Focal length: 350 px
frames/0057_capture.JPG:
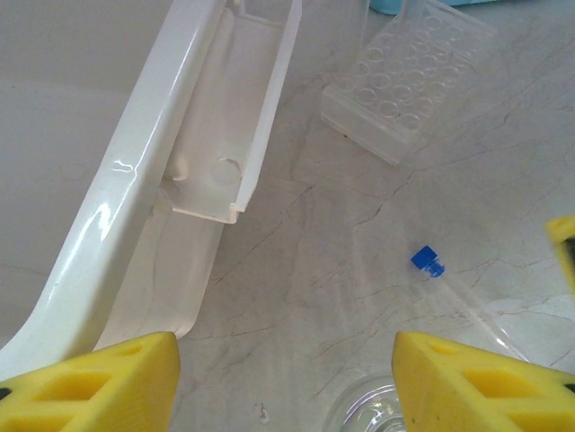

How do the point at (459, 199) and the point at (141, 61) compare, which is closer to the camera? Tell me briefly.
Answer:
The point at (459, 199), by the look of it.
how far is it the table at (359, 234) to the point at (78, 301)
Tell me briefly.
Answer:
Around 8.2 in, point to point.
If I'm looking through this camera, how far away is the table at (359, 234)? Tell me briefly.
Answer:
Approximately 10.2 in.
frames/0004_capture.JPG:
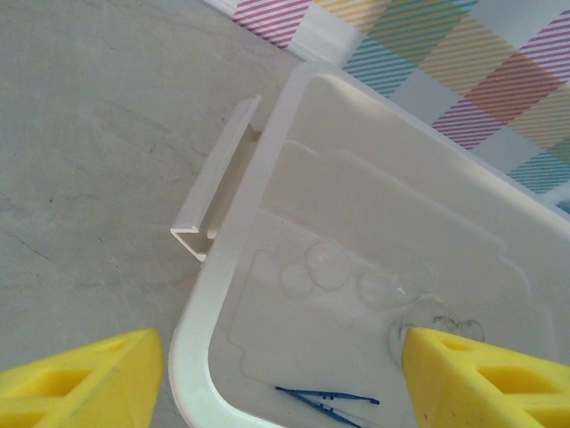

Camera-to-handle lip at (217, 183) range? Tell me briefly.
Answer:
About 6.6 in from the camera.
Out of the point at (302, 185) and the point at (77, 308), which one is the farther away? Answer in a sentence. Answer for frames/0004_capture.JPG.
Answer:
The more distant is the point at (302, 185).
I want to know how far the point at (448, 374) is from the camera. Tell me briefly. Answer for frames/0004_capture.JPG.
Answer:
Depth: 2.7 in.
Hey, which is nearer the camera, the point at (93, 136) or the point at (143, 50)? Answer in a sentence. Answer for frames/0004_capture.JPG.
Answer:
Pretty sure it's the point at (93, 136).
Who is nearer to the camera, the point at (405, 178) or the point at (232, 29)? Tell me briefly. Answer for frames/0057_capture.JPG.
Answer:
Looks like the point at (232, 29).
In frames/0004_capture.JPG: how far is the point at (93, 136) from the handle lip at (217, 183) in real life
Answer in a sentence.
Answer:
I get 9.1 in.
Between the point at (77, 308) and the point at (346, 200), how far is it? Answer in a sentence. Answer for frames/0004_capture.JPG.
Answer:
It comes to 9.7 in.
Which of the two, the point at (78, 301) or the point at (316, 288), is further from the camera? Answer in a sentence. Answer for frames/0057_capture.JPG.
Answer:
The farther one is the point at (316, 288).
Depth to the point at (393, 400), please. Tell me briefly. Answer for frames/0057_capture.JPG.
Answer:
Maybe 8.6 in.
